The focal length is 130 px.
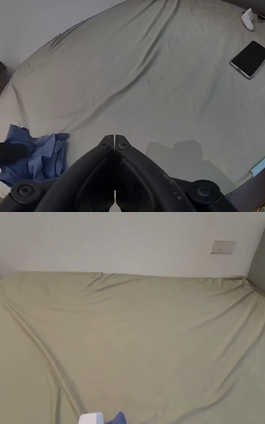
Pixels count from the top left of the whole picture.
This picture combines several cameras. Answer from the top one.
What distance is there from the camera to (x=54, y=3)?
83.3 cm

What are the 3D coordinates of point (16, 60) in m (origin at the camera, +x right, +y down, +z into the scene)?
(-1.527, -0.529, 1.154)

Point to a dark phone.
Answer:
(249, 59)

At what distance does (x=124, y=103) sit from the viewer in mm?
323

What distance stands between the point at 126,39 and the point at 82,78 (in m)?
0.254

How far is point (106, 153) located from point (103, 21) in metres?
0.976

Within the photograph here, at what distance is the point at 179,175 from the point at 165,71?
253 millimetres

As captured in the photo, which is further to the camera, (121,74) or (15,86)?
(15,86)

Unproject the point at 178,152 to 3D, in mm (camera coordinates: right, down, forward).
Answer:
(86, 87, 223)

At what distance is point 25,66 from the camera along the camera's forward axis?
0.983m

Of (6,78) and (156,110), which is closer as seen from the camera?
(156,110)

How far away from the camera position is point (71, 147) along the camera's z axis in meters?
0.297

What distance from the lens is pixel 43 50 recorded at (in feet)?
3.299

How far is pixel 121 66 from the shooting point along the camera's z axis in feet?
1.338

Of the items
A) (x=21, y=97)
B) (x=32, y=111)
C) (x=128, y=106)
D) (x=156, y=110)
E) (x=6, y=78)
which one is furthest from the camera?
(x=6, y=78)

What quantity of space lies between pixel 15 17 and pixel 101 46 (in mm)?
1312

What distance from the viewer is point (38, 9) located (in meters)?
0.816

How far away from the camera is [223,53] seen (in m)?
0.290
